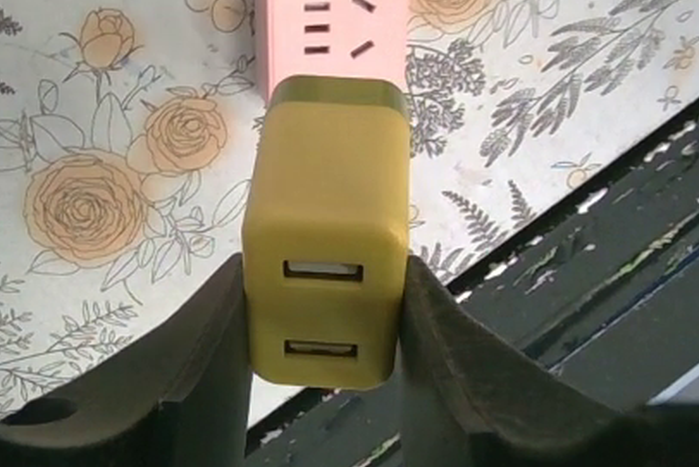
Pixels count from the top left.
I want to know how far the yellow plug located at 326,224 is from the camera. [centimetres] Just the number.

11.0

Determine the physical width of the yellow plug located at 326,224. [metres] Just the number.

0.025

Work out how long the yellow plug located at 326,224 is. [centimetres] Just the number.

5.4

